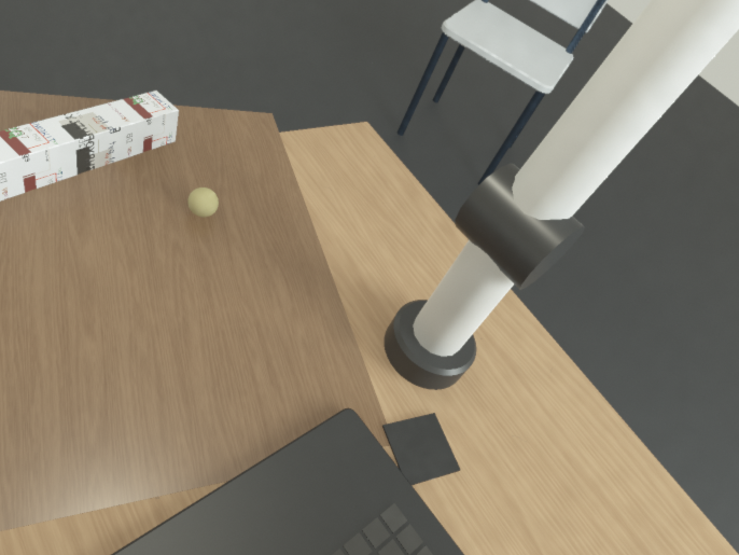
What is the distance between the camera and point (486, 324)?

The distance between the camera and point (486, 324) comes out to 62.2 centimetres.

Does the camera see point (241, 469) at a greater distance than the box @ (69, 144)?

no

Give me the depth of the ball @ (203, 202).

Along the camera's viewing axis, the ball @ (203, 202) is 56.0 centimetres out.

What's the depth to the tile @ (420, 448)?

The camera depth at the tile @ (420, 448) is 49.5 centimetres.

How far does point (408, 352) lie from the point of view of this shot?

Along the camera's viewing axis, point (408, 352) is 51.8 centimetres out.

Find the distance between point (451, 543) and the camera.

Point (451, 543) appears at a camera distance of 44.0 centimetres.

